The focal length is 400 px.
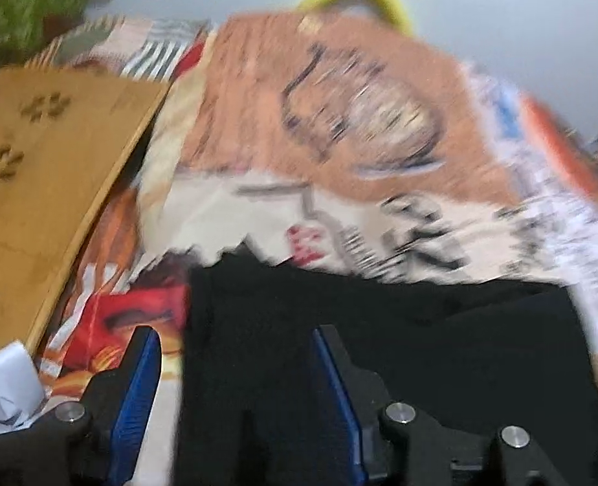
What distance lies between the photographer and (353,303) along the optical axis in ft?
0.842

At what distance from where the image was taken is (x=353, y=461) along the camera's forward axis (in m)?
0.070

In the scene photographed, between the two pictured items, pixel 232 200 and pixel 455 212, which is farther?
pixel 455 212

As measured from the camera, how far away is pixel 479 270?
0.340 metres

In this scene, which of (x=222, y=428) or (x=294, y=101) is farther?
(x=294, y=101)

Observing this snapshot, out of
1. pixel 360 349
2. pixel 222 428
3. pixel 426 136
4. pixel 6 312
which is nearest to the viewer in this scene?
pixel 222 428

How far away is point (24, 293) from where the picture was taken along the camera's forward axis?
0.976ft

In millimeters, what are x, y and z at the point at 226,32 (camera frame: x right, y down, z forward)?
(-102, -323, 543)

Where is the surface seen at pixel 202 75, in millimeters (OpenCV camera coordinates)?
(-128, -235, 510)

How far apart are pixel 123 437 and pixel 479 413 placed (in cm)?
22.1

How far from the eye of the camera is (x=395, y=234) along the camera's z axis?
392mm

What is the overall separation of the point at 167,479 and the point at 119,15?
1.547 metres

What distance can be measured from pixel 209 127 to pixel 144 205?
0.127 metres

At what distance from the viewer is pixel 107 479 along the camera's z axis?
6.0 cm

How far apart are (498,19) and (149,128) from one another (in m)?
1.310

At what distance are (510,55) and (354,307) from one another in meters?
1.458

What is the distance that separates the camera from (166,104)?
52.3 centimetres

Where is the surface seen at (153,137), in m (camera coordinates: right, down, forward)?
(-0.185, -0.137, 0.477)

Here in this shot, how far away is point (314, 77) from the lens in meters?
0.519

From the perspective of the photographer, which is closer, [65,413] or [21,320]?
[65,413]

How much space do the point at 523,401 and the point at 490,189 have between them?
0.953ft

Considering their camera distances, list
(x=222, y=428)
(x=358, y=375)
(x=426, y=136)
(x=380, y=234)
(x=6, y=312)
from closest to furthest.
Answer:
(x=358, y=375), (x=222, y=428), (x=6, y=312), (x=380, y=234), (x=426, y=136)

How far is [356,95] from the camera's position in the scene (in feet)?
1.694
